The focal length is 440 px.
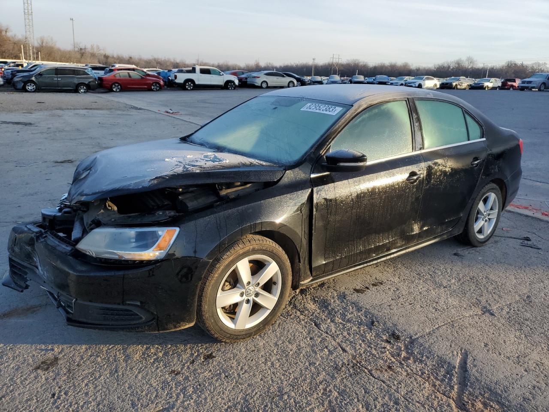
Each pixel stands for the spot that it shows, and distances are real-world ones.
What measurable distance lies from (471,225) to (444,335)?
1.72 m

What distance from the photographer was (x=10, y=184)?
626 centimetres

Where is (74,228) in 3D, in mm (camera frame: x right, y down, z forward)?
(-1368, 151, 3035)

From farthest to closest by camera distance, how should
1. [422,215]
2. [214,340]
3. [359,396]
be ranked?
[422,215], [214,340], [359,396]

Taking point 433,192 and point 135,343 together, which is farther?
point 433,192

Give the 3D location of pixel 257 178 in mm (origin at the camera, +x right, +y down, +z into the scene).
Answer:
(-110, -177, 2881)

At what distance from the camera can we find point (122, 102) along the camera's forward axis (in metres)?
21.0

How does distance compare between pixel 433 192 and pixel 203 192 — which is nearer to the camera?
pixel 203 192

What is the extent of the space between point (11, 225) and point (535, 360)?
192 inches

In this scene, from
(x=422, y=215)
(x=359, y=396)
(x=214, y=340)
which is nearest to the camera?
(x=359, y=396)

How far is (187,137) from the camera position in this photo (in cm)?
428

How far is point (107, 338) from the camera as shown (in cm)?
294

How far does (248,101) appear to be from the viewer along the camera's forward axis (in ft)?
14.7

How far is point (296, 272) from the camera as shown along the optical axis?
3.13 metres

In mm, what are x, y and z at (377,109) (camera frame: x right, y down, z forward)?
(838, -785, 3611)

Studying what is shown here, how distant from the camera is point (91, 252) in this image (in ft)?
8.47

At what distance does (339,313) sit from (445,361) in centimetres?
79

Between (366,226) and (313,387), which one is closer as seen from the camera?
(313,387)

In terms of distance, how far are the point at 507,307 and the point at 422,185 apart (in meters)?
1.16

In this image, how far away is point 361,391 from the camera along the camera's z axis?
2506 mm

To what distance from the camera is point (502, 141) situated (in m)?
4.56

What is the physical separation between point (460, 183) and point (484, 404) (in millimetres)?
2130

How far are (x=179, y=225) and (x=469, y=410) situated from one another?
1900mm
